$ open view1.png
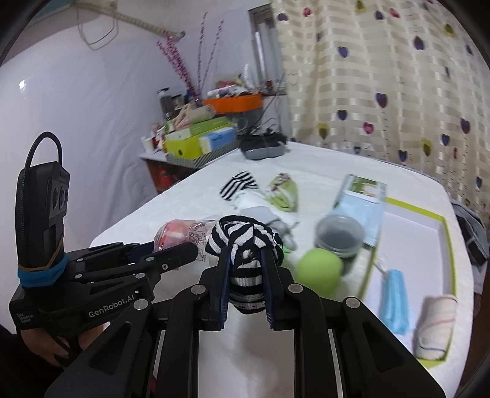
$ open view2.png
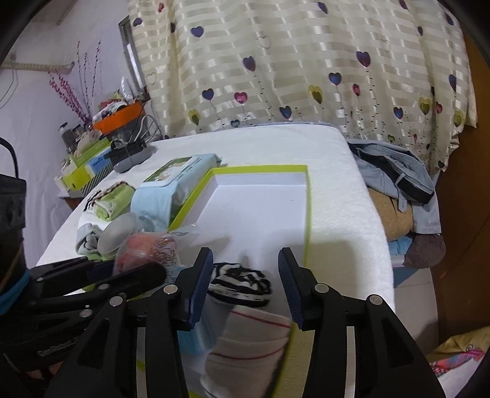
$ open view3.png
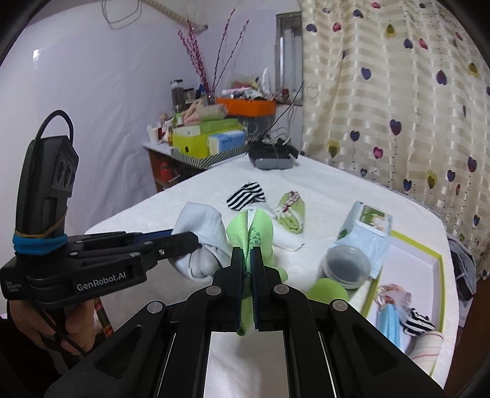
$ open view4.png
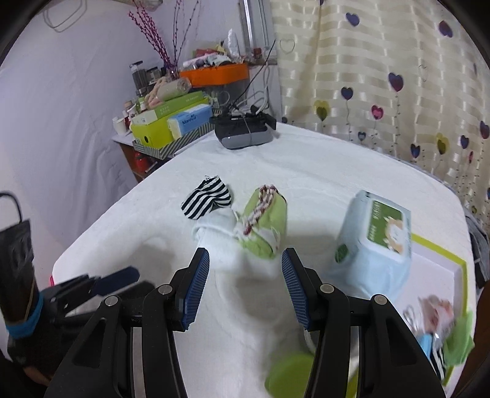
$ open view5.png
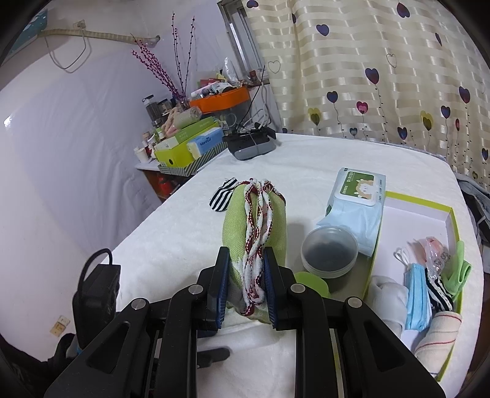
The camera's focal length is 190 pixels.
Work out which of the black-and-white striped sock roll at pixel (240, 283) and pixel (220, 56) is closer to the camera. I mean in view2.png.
the black-and-white striped sock roll at pixel (240, 283)
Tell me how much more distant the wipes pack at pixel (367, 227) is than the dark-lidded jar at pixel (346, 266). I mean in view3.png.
4.0 centimetres
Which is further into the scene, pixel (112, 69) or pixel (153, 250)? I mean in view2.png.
pixel (112, 69)
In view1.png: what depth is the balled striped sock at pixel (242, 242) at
11.7 centimetres
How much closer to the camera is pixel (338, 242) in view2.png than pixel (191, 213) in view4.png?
10.9 centimetres
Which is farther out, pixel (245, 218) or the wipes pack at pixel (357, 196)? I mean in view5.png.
the wipes pack at pixel (357, 196)
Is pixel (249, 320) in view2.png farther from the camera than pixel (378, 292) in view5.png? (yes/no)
no
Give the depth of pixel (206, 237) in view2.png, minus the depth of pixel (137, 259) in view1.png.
7.9 centimetres
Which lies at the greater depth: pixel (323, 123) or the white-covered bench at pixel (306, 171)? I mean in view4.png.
pixel (323, 123)
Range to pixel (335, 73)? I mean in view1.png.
52.8 centimetres
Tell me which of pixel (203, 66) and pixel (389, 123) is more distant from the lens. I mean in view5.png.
pixel (203, 66)
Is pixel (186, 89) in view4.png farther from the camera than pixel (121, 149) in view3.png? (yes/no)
no
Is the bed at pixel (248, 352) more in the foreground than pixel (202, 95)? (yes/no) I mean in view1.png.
yes
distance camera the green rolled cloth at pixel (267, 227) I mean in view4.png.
20.3 centimetres
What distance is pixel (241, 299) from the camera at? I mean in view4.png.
20.2 centimetres
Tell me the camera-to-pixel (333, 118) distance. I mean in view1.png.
63.7 centimetres
